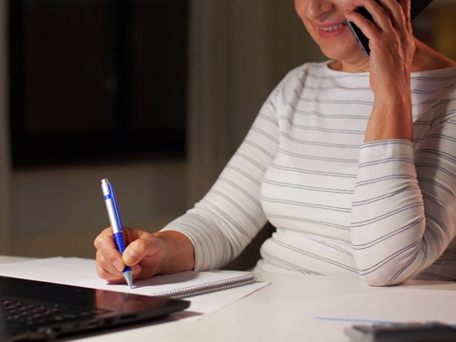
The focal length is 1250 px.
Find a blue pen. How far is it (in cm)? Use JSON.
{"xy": [115, 223], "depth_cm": 162.3}
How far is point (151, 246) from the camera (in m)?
1.668
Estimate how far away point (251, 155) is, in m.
2.006
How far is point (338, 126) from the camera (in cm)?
191.7
